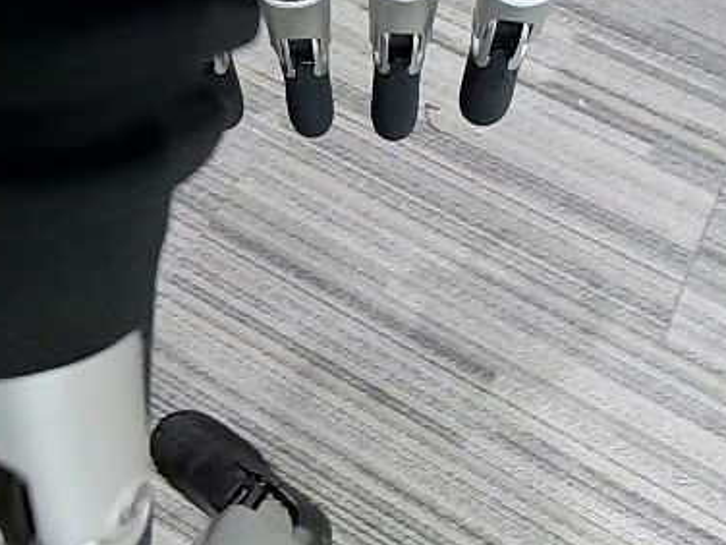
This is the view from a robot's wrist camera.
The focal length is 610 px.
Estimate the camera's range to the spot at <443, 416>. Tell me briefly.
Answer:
Depth: 21.7 inches.
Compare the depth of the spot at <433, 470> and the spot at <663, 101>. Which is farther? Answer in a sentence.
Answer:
The spot at <663, 101> sits farther back.
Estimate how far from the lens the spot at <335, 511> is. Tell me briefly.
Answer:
20.6 inches or so.
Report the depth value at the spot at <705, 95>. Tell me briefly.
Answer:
26.7 inches from the camera.
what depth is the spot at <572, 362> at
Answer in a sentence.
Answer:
It's 22.6 inches away.
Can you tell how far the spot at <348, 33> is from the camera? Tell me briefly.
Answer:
About 26.7 inches.
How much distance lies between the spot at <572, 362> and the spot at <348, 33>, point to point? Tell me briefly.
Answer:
~16.7 inches
